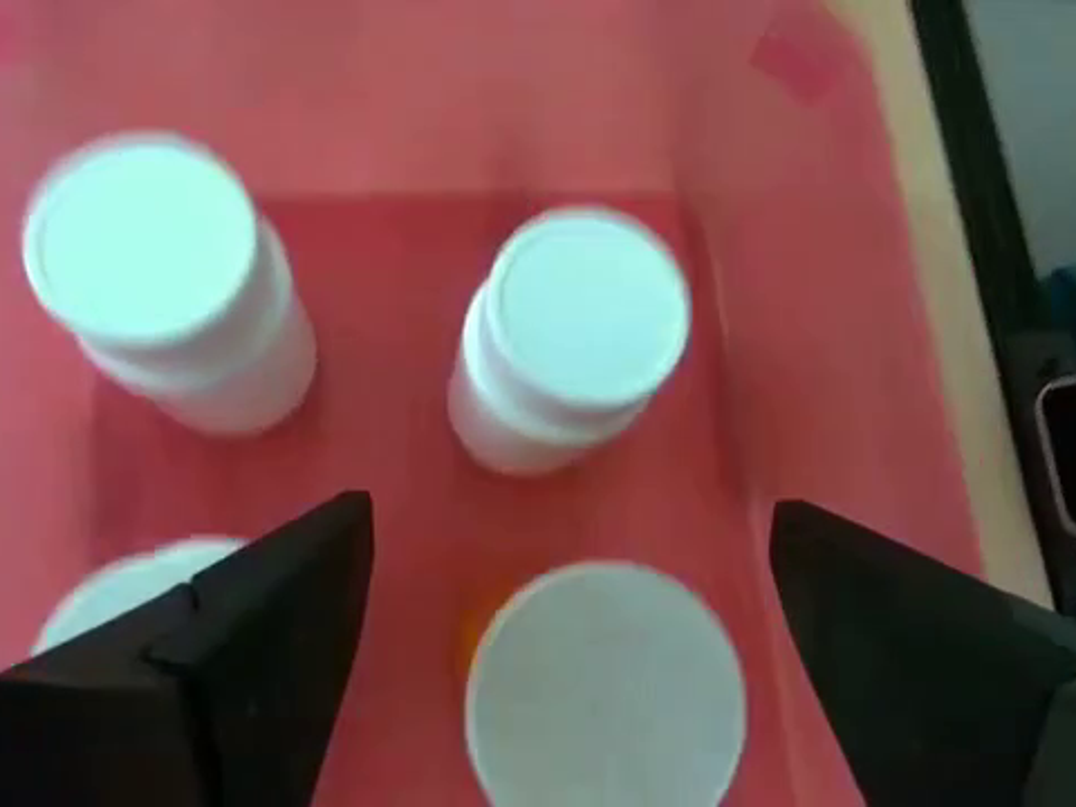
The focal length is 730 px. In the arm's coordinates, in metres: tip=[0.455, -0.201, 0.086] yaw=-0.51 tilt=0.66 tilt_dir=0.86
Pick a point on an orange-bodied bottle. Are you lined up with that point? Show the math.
Orange-bodied bottle: at (606, 660)
Where the gripper would land if lowered straight down: (513, 574)
Error right in the picture ≈ 0.005 m
Error up in the picture ≈ -0.018 m
Picture right, in the arm's axes = (cos(yaw), sin(yaw)) = (cos(-0.51), sin(-0.51)) = (0.873, -0.488)
Picture up, in the arm's axes = (-sin(yaw), cos(yaw)) = (0.488, 0.873)
Move = error right * picture right + error up * picture up = 0.005 * (0.873, -0.488) + (-0.018) * (0.488, 0.873) = (-0.004, -0.018) m
Target = tip + move = (0.455, -0.201) + (-0.004, -0.018) = (0.451, -0.219) m
Length of the move = sqrt((-0.004)^2 + (-0.018)^2) = 0.018 m
Lined up (within 0.02 m)? 0.018 < 0.02, so yes
